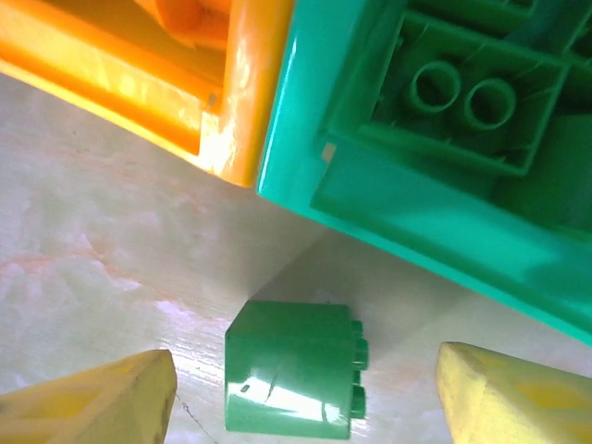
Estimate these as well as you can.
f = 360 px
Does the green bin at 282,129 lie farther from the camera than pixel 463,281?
no
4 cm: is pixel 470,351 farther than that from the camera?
yes
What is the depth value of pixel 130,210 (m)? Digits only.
0.138
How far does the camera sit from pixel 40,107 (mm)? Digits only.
137
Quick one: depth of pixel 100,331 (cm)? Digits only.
14.4
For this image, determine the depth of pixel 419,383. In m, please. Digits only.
0.136
